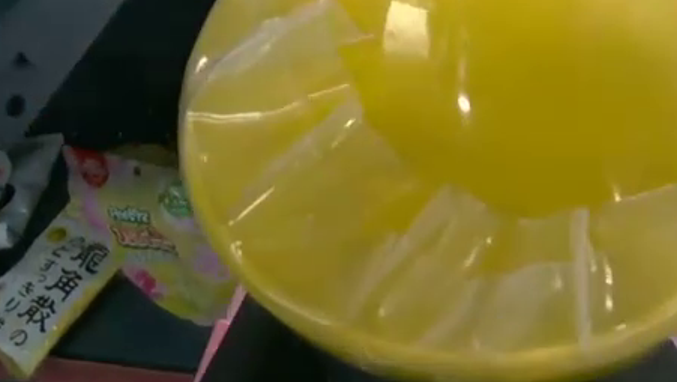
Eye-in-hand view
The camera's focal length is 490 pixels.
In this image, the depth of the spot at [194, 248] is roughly 45.5 centimeters.
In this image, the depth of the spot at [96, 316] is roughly 59.1 centimeters.
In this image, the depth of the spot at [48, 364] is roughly 57.7 centimeters.
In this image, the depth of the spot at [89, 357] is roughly 56.4 centimeters.
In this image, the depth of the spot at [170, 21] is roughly 54.0 centimeters.
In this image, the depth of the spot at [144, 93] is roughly 63.8 centimeters.
